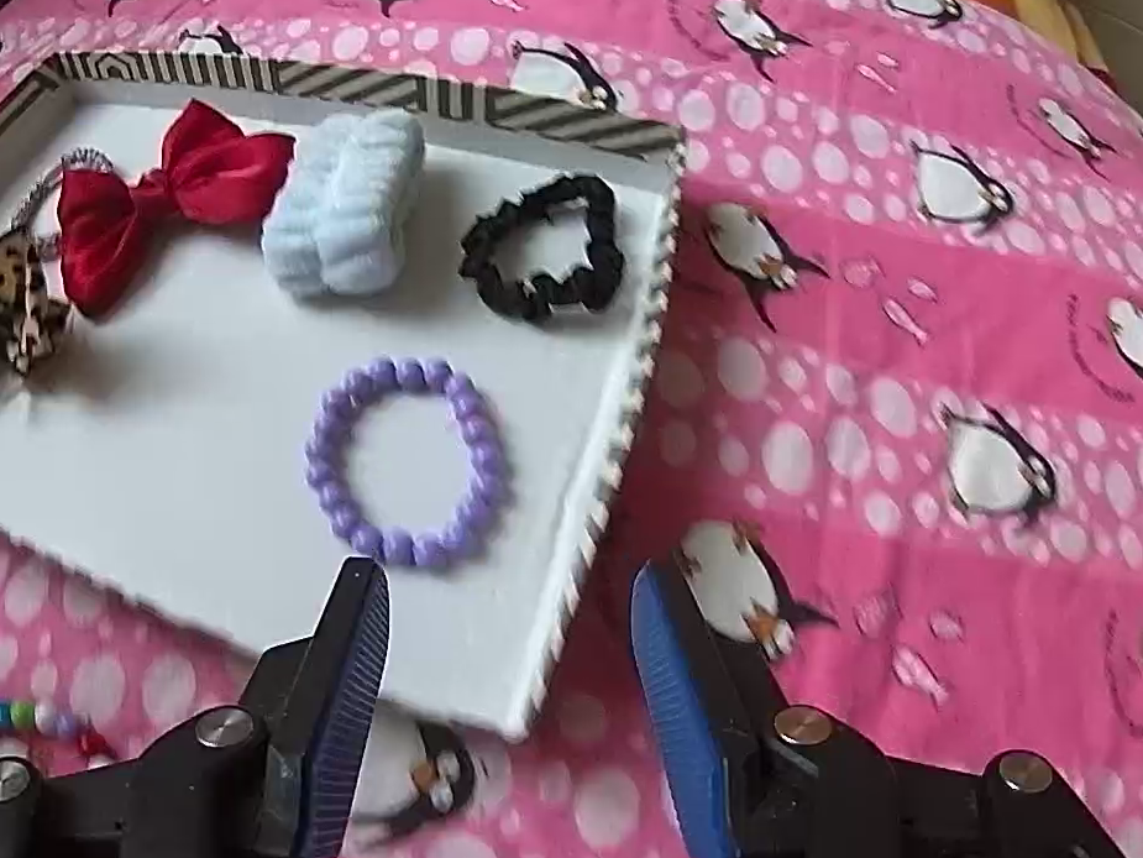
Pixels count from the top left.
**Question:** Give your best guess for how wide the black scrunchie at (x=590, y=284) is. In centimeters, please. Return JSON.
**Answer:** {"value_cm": 6.0}

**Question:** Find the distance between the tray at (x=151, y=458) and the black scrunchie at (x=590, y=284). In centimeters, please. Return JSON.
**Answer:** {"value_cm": 16.2}

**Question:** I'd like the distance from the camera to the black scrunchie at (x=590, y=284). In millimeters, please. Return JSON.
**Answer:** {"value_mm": 260}

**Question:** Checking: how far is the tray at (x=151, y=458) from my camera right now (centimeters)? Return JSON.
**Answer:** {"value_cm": 23.9}

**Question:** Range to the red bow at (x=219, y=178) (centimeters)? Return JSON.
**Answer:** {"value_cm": 28.1}

